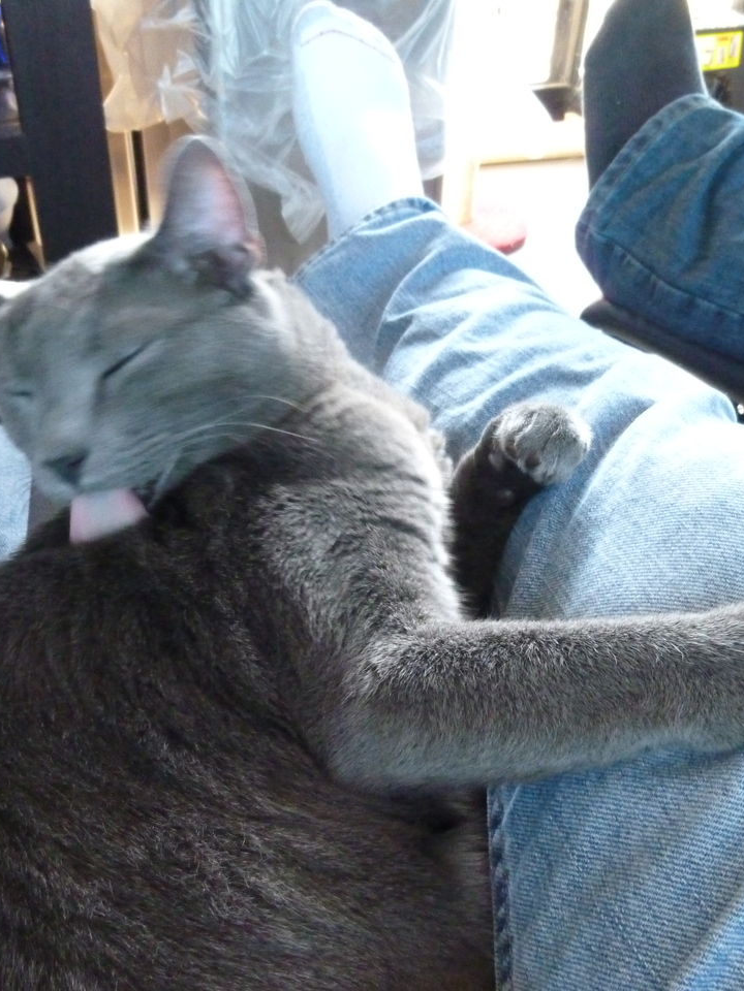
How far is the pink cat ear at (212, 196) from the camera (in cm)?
41.0
